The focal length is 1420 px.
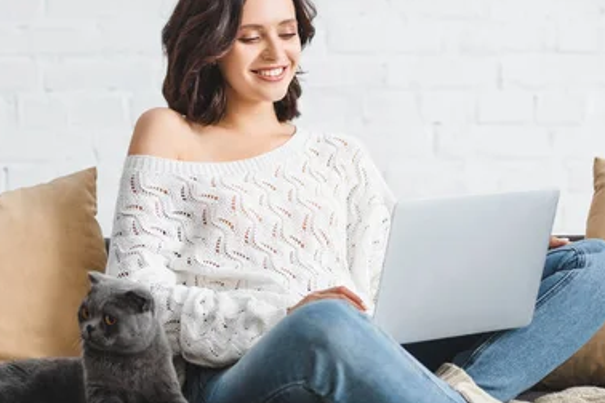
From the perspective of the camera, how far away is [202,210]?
8.23ft

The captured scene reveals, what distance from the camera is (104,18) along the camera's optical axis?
3.47 metres

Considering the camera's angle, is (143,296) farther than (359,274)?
No

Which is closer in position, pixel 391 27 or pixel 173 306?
pixel 173 306

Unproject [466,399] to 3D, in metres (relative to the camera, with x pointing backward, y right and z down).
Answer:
(-2.27, 0.26, 0.31)

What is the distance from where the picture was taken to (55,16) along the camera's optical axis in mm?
3464

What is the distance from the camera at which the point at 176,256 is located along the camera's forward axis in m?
2.50

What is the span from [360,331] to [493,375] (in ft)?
1.20

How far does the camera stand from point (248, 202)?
8.28ft

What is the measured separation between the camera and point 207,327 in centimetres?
233

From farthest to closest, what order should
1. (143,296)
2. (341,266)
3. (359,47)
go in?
(359,47), (341,266), (143,296)

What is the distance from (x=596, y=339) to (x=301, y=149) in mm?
661

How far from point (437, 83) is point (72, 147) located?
0.92m

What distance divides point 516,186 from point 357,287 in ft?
3.36

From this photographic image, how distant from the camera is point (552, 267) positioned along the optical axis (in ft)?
8.51

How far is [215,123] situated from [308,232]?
308mm

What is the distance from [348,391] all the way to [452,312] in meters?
0.23

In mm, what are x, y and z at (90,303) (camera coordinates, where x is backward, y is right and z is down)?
(-2180, -327, 157)

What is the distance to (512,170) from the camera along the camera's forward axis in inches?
139

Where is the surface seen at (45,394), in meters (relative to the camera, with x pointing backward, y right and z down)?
(-2.31, -0.42, 0.32)

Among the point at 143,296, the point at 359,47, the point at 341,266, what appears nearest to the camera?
the point at 143,296

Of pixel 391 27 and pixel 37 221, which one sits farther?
pixel 391 27

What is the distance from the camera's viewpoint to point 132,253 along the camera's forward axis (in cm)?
243
